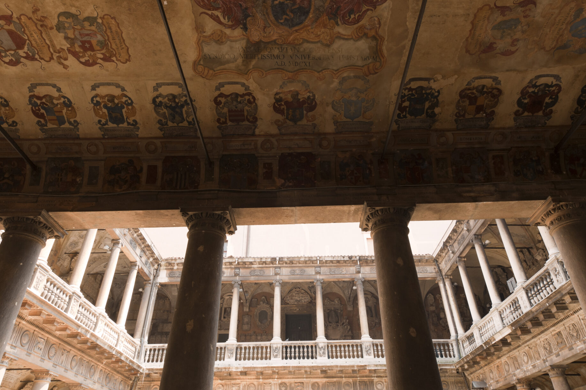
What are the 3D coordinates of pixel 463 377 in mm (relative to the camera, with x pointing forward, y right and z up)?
(14845, 6189, -6591)

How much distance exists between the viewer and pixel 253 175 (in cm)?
582

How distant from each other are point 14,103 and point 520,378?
1358cm

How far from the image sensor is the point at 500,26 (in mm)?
4697

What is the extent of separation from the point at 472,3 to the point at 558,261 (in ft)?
24.5

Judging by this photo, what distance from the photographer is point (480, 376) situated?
46.7 feet

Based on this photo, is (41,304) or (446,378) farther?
(446,378)

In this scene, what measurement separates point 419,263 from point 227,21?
14904 mm

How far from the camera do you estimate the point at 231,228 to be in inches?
223

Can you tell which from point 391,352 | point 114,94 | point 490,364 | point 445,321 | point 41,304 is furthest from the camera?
point 445,321

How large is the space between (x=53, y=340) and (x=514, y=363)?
1280 centimetres

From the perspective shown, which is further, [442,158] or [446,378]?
[446,378]

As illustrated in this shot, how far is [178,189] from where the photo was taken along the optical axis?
5.74 metres

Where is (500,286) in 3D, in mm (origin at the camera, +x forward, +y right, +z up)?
(17022, 8677, -3800)

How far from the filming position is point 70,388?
1189 centimetres

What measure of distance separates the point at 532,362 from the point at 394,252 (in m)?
8.77

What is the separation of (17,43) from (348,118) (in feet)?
14.0

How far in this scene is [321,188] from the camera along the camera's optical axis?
18.5 feet

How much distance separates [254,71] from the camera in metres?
5.18

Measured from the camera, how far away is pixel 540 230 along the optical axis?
37.5ft

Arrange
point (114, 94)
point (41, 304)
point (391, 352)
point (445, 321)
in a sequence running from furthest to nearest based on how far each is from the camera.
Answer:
point (445, 321) → point (41, 304) → point (114, 94) → point (391, 352)

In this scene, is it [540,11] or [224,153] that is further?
[224,153]

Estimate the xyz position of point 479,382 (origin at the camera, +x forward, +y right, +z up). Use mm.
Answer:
(12290, 5592, -5591)
